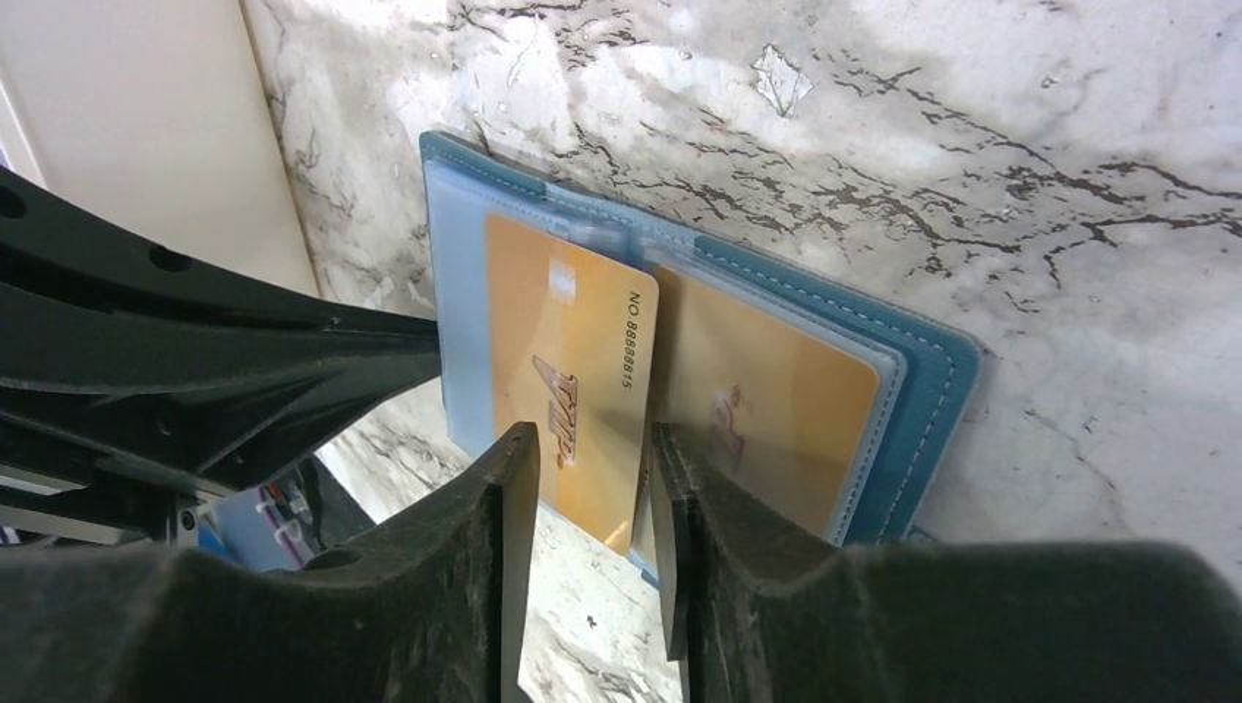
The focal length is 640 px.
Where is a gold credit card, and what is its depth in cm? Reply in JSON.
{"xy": [774, 394], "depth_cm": 12.5}
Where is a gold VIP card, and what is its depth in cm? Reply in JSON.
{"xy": [571, 300], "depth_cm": 15.0}
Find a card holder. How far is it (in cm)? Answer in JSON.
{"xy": [476, 186], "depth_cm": 16.1}
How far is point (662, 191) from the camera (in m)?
0.135
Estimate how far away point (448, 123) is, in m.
0.180
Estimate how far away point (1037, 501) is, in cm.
10.4
